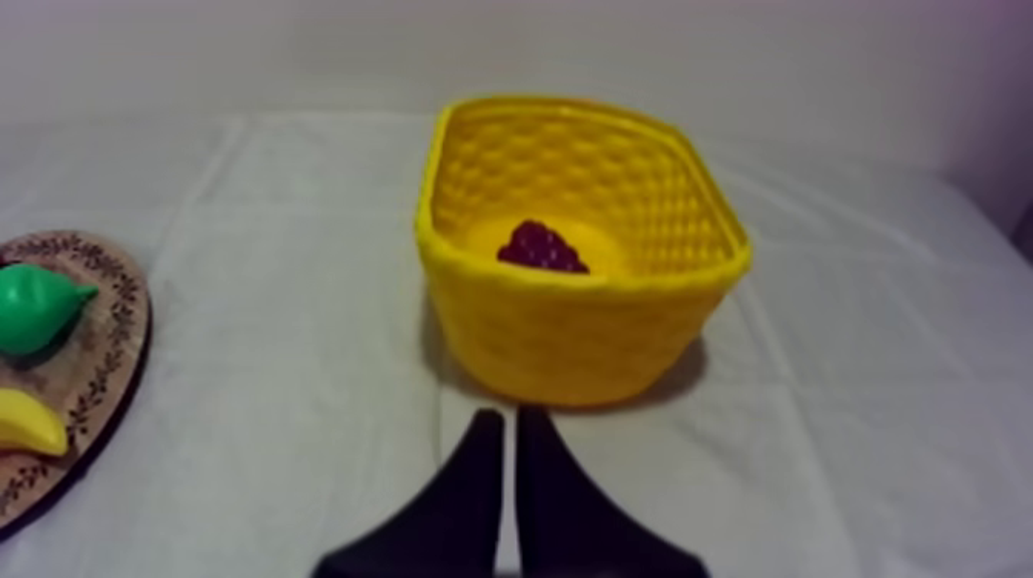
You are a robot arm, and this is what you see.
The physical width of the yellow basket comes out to 16 centimetres.
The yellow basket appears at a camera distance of 29 centimetres.
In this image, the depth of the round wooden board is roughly 30 centimetres.
